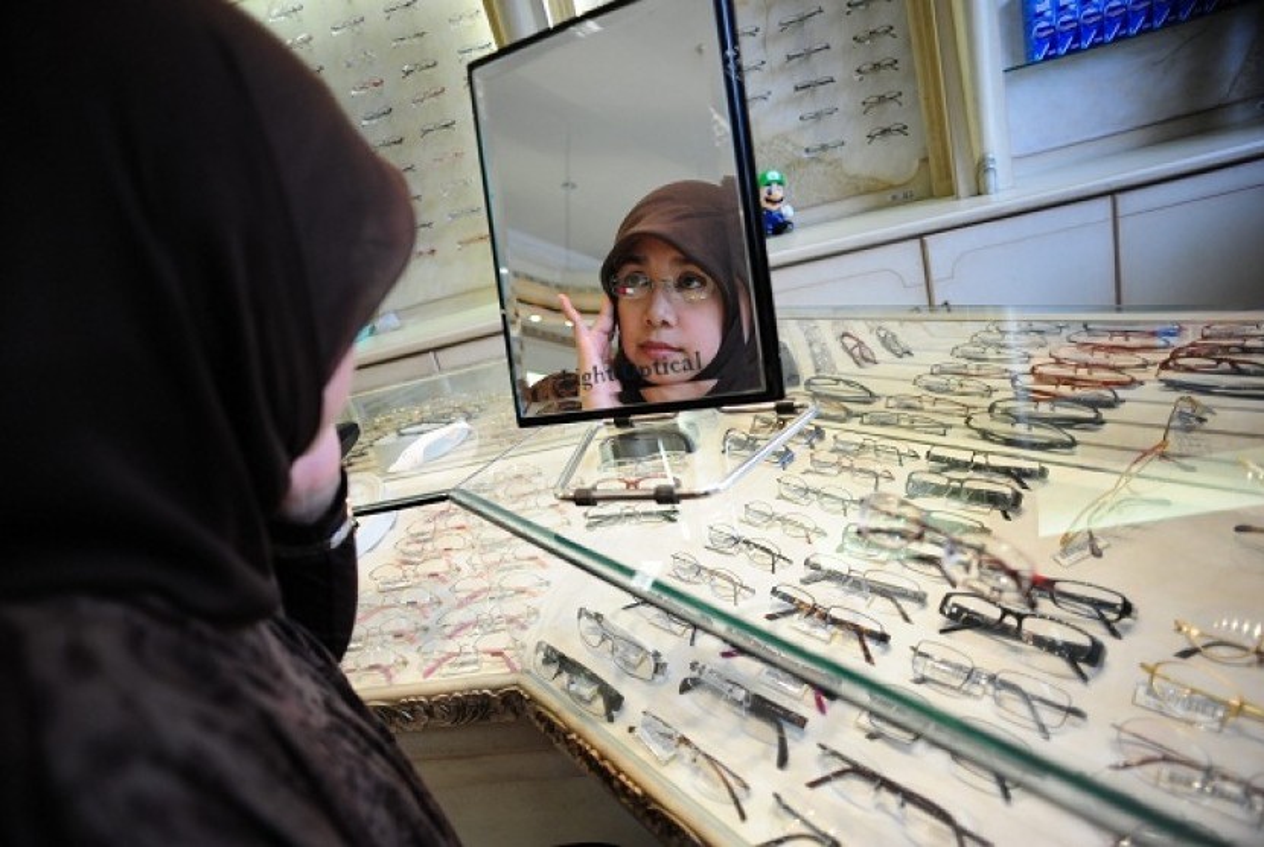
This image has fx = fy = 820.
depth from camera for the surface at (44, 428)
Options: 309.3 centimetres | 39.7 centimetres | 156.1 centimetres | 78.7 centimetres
39.7 centimetres
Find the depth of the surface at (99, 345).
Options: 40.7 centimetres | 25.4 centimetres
40.7 centimetres
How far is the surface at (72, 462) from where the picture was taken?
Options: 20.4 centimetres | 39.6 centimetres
39.6 centimetres
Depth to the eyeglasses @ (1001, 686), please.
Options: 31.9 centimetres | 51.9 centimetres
51.9 centimetres
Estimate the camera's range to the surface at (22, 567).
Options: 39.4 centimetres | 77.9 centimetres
39.4 centimetres
